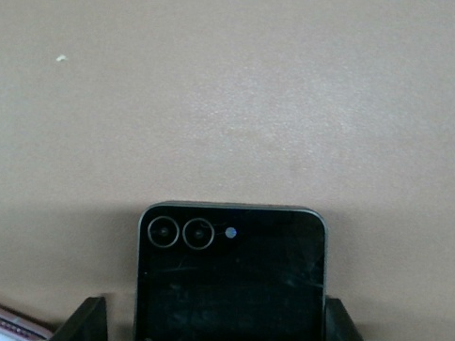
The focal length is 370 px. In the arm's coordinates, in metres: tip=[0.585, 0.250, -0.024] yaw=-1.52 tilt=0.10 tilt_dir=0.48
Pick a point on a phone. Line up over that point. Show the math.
Phone: at (230, 291)
Spot straight below the gripper: (214, 306)
Gap right in the image ≈ 0.009 m
Gap up in the image ≈ 0.016 m
Image right, in the arm's axes = (cos(yaw), sin(yaw)) = (cos(-1.52), sin(-1.52)) = (0.051, -0.999)
Image up, in the arm's axes = (-sin(yaw), cos(yaw)) = (0.999, 0.051)
Move = gap right × image right + gap up × image up = 0.009 × (0.051, -0.999) + 0.016 × (0.999, 0.051) = (0.016, -0.008) m
New position = tip + move = (0.585, 0.250) + (0.016, -0.008) = (0.601, 0.242) m
Distance to move = √(0.016² + (-0.008)²) = 0.018 m
Lined up before the move (within 0.02 m)? 0.018 < 0.02, so yes
